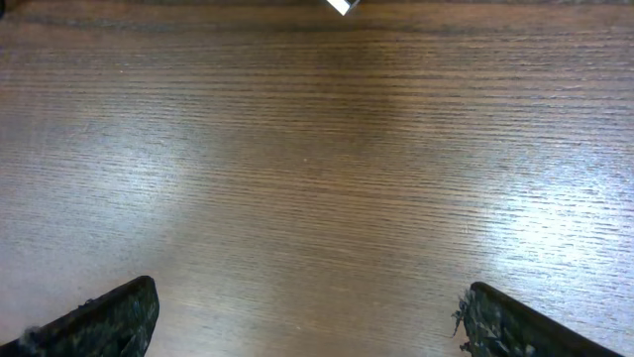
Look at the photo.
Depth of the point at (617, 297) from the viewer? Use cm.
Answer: Close to 14.5 cm.
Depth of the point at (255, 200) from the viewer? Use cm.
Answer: Close to 16.6 cm.
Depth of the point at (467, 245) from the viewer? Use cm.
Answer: Close to 15.0 cm.
